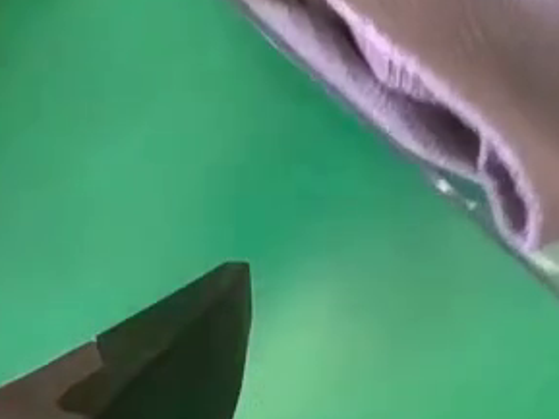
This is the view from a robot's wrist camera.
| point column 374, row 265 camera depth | 23.8 centimetres |
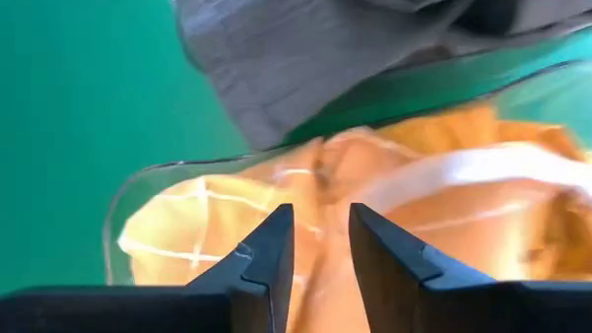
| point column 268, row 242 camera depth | 7.5 centimetres |
